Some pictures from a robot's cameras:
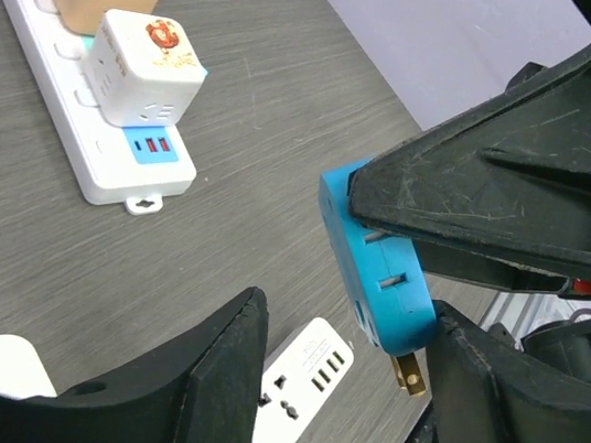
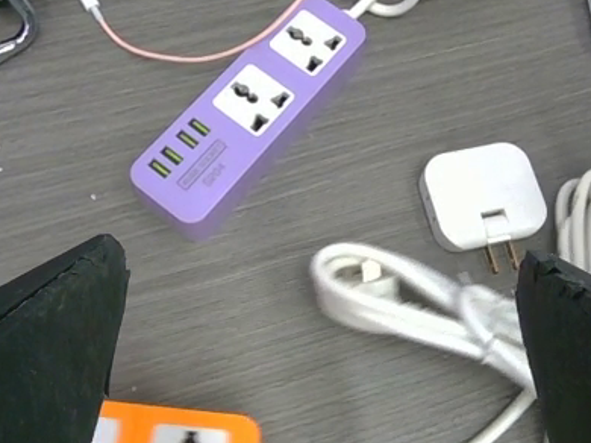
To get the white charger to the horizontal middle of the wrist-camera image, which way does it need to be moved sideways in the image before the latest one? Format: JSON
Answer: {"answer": "right"}
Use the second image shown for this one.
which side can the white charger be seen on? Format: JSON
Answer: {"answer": "right"}
